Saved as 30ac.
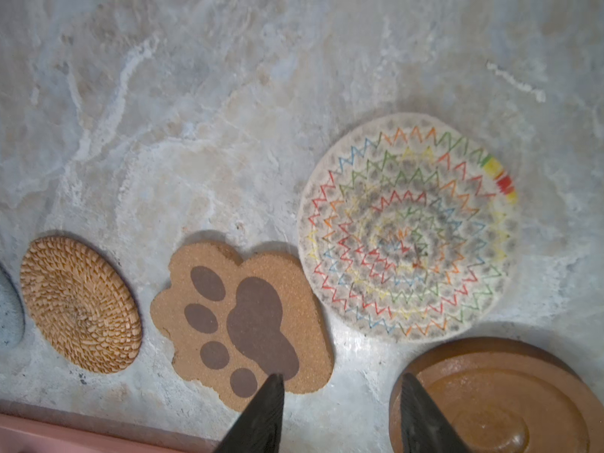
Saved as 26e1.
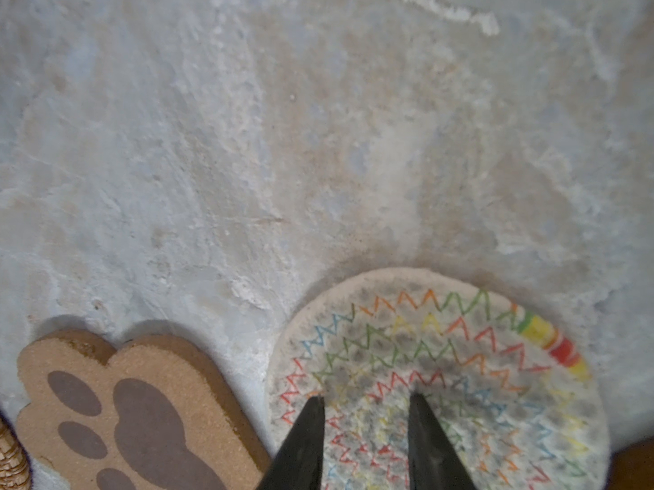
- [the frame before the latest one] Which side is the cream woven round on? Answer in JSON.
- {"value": "left"}
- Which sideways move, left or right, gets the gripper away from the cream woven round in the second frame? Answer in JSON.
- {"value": "left"}
